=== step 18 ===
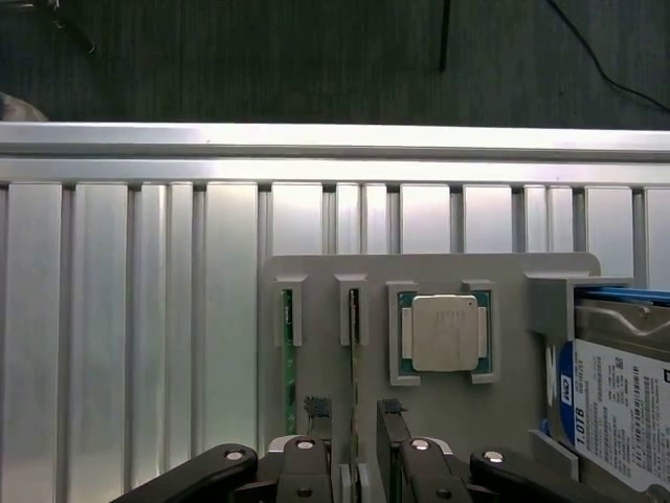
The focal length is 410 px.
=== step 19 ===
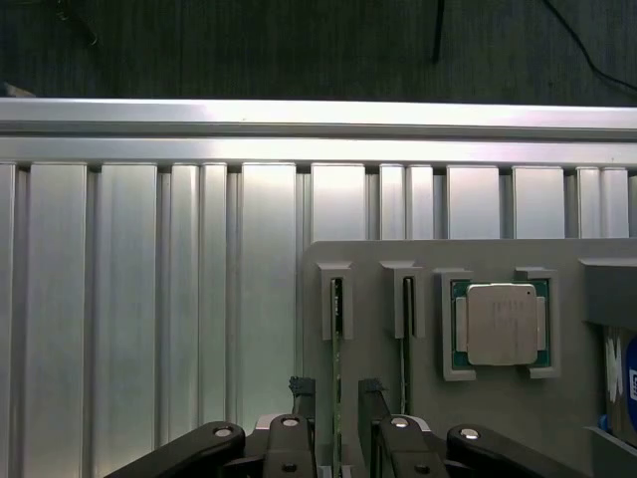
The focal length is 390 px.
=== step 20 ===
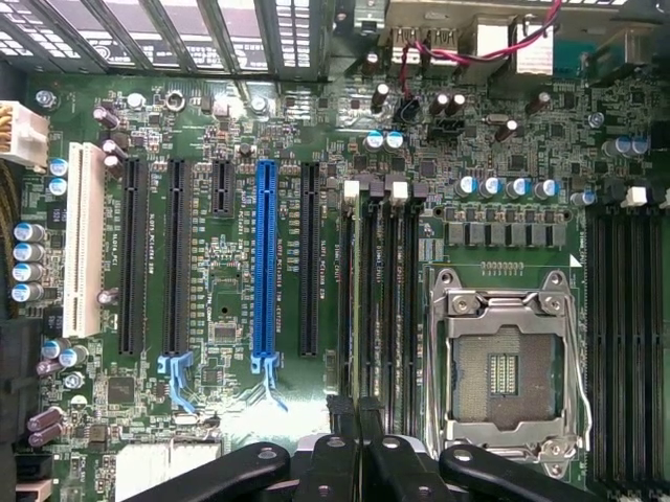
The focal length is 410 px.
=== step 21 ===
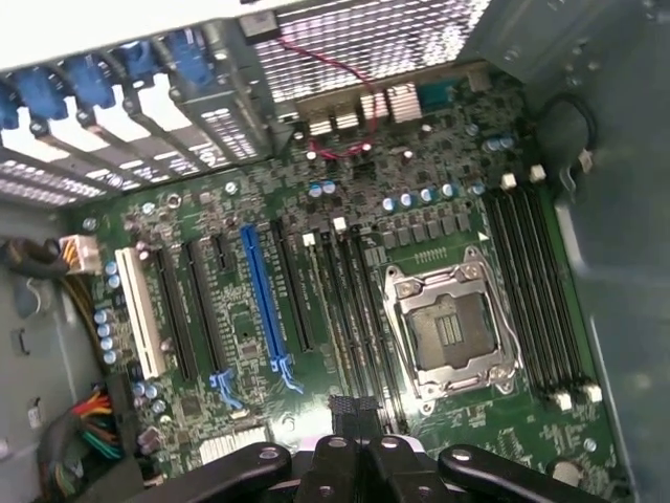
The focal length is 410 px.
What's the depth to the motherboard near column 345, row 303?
28.3 cm
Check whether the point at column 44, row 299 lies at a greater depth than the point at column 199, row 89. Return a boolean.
true
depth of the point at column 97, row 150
20.5 cm
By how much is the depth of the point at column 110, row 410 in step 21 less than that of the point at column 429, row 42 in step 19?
85.4 cm
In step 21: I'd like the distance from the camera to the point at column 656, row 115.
19.0 cm
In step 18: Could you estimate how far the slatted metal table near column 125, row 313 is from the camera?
24.8 cm
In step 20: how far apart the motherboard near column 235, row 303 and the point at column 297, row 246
4.1 cm
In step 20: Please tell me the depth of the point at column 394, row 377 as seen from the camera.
20.0 cm
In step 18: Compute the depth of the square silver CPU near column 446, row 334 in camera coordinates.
23.4 cm
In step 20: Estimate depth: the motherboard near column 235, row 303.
19.8 cm
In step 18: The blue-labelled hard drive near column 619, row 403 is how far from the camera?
18.5 cm
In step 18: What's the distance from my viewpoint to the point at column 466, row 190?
25.9 cm
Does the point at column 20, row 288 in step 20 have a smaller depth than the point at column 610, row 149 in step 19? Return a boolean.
true
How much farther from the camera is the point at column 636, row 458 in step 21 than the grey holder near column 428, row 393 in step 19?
5.1 cm
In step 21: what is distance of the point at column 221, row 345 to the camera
28.0 cm
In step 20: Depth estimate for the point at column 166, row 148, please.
19.9 cm
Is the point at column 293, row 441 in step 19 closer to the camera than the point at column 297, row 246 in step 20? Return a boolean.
true
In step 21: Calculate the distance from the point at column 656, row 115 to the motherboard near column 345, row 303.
19.6 cm
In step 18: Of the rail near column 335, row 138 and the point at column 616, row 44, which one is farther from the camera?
the point at column 616, row 44
